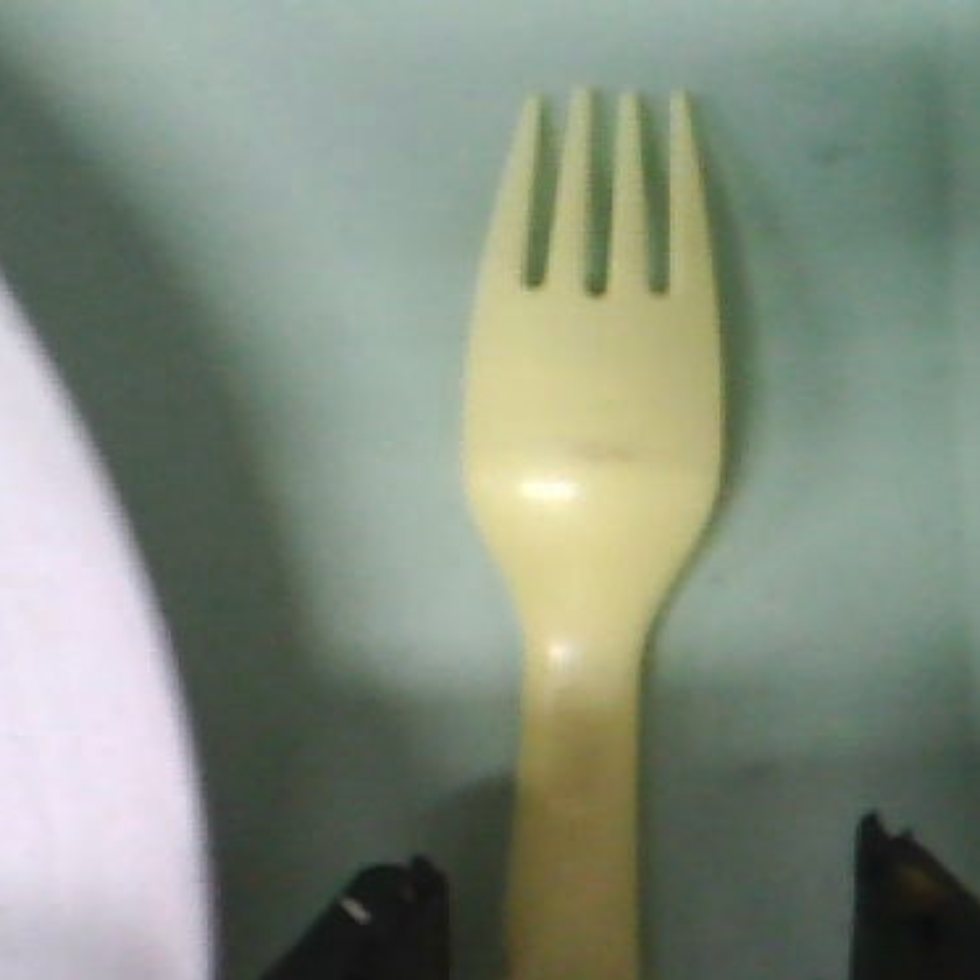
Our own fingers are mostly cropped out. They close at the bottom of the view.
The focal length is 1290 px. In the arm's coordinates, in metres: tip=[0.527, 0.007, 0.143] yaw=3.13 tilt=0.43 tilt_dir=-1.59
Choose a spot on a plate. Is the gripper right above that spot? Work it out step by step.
Plate: at (1, 957)
Where the gripper would land: (651, 932)
Offset right in the image ≈ -0.061 m
Offset up in the image ≈ -0.001 m
Image right, in the arm's axes = (cos(yaw), sin(yaw)) = (cos(3.13), sin(3.13)) = (-1.000, 0.012)
Image up, in the arm's axes = (-sin(yaw), cos(yaw)) = (-0.012, -1.000)
Move = offset right × image right + offset up × image up = -0.061 × (-1.000, 0.012) + (-0.001) × (-0.012, -1.000) = (0.061, 0.000) m
New position = tip + move = (0.527, 0.007) + (0.061, 0.000) = (0.588, 0.007) m
Distance to move = √(0.061² + 0.000²) = 0.061 m
Lined up (within 0.02 m)? 0.061 ≥ 0.02, so no
